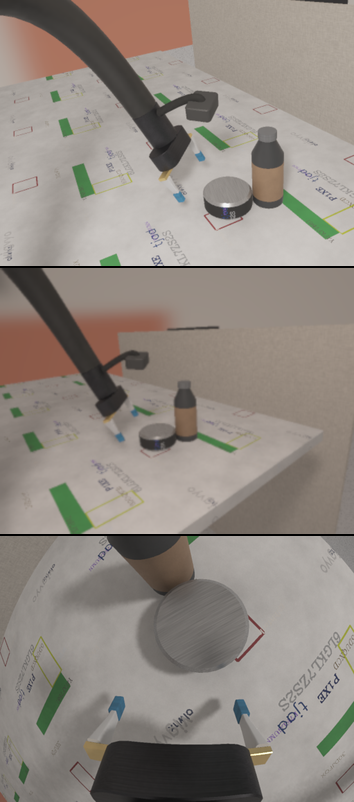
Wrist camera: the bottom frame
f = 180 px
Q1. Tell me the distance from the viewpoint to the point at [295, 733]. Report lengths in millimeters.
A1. 165 mm.

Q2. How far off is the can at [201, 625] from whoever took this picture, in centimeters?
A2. 14.3 cm.

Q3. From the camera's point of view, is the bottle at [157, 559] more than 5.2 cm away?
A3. Yes.

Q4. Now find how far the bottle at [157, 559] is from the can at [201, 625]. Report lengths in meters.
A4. 0.065 m.

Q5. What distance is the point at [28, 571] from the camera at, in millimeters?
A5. 327 mm.

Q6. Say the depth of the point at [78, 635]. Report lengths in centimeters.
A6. 20.6 cm.

